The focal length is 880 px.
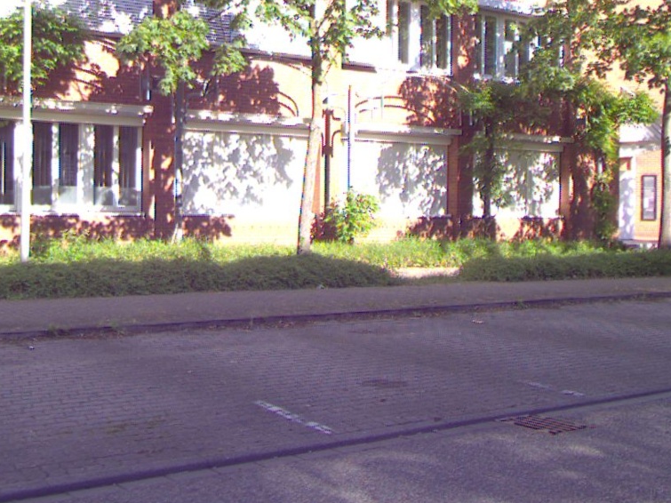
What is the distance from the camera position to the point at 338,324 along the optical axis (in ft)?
35.0

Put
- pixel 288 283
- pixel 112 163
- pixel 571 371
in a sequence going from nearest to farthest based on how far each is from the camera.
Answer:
pixel 571 371
pixel 288 283
pixel 112 163

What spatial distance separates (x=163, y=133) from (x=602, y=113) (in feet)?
45.6

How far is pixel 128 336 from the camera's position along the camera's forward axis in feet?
30.2

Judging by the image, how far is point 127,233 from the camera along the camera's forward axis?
1841cm

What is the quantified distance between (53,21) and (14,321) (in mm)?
8381

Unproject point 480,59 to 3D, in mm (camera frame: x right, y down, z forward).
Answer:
(4035, -5267, 25549)

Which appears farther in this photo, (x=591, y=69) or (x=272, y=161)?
(x=591, y=69)

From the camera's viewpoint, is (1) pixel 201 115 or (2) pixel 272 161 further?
(2) pixel 272 161

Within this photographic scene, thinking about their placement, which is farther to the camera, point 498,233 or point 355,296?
point 498,233

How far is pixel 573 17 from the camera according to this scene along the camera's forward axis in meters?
22.2

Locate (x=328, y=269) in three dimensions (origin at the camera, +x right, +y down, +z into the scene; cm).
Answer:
(-15, 28, 1509)

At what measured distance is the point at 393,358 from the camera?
8635 mm

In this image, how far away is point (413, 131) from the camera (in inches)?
929

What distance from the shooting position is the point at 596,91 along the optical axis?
26004 millimetres

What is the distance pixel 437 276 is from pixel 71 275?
7188 mm

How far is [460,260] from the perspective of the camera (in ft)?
60.7

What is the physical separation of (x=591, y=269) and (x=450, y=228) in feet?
17.4

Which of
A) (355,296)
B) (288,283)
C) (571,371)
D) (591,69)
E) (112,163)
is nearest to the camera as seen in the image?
(571,371)

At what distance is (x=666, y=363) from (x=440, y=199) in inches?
614

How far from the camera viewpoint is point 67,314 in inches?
386

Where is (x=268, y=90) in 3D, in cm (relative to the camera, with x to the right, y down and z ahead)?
(-160, -367, 2052)

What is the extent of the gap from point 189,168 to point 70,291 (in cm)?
796
